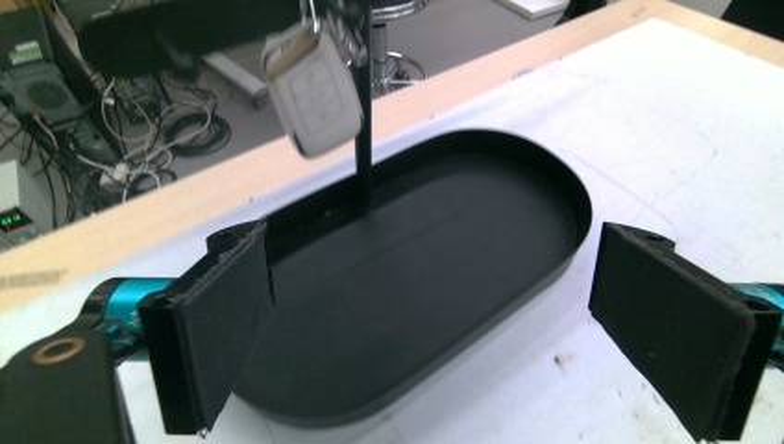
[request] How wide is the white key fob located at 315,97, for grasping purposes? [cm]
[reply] 3.8
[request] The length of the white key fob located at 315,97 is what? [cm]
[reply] 6.2
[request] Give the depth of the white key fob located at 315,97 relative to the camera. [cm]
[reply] 19.5
